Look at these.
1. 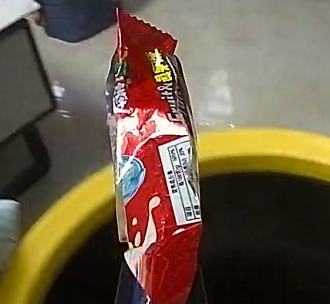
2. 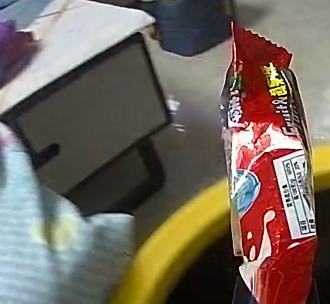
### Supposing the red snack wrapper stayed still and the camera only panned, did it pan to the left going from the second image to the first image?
no

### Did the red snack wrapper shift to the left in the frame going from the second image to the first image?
yes

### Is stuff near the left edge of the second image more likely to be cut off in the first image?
yes

